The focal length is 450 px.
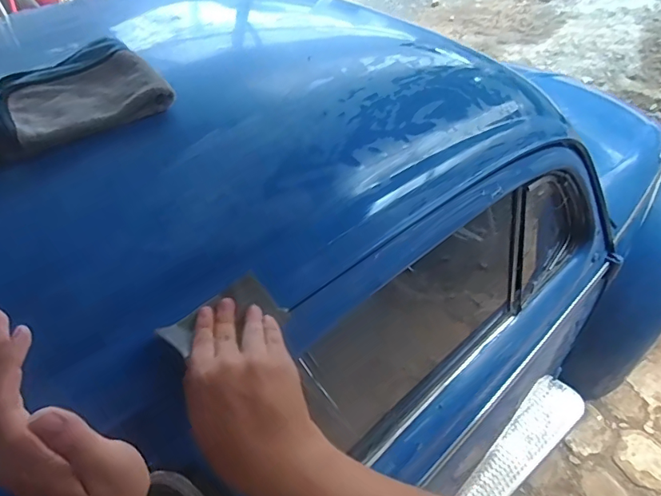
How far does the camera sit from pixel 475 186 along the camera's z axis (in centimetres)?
61.0

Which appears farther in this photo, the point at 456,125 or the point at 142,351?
the point at 456,125

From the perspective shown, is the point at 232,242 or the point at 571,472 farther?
the point at 571,472

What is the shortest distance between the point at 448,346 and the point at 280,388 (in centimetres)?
175.4

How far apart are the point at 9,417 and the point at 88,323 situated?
15.3 centimetres

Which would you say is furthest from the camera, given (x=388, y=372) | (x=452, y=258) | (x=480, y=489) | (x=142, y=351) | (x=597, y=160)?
(x=452, y=258)

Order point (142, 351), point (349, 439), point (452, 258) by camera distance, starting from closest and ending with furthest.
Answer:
point (142, 351), point (349, 439), point (452, 258)

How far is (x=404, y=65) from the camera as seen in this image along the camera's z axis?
0.65 meters

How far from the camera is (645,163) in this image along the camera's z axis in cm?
152.5

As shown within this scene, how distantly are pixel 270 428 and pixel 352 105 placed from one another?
16.08 inches

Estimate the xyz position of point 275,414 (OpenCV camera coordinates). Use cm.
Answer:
(-4.1, 12.3, 33.2)

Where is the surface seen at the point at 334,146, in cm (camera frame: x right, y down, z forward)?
(0.5, -12.1, 53.8)

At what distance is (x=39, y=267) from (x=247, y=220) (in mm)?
199

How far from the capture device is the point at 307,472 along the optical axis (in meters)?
0.32

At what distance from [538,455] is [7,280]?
1413 millimetres

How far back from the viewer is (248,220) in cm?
48.0

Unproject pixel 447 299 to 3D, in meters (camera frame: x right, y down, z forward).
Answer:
(0.615, 0.269, 2.381)

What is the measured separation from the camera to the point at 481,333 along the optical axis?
0.84 metres

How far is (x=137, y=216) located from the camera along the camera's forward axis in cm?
45.2

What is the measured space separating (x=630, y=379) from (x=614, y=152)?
0.82 metres

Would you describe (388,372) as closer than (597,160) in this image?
No

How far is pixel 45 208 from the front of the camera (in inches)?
17.51

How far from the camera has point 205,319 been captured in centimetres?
41.6
